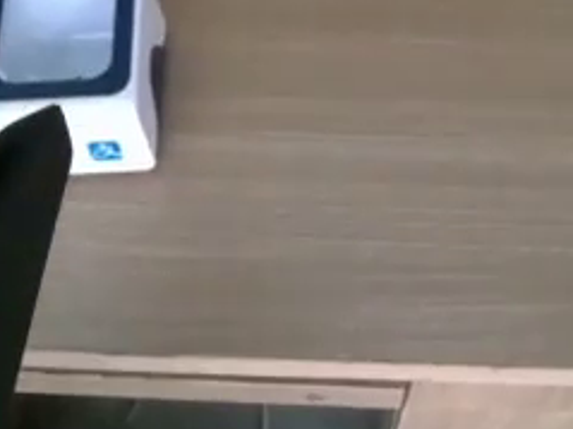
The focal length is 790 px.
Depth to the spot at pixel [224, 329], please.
Its depth is about 15.1 inches.
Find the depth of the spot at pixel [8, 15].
16.1 inches or so.
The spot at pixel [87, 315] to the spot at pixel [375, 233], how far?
roughly 5.9 inches
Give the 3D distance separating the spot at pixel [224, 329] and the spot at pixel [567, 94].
Estimated: 9.3 inches.
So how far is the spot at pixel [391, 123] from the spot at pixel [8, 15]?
About 8.4 inches.
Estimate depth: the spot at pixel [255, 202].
Approximately 16.4 inches.
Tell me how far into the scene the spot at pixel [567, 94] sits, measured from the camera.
Estimated at 17.5 inches.
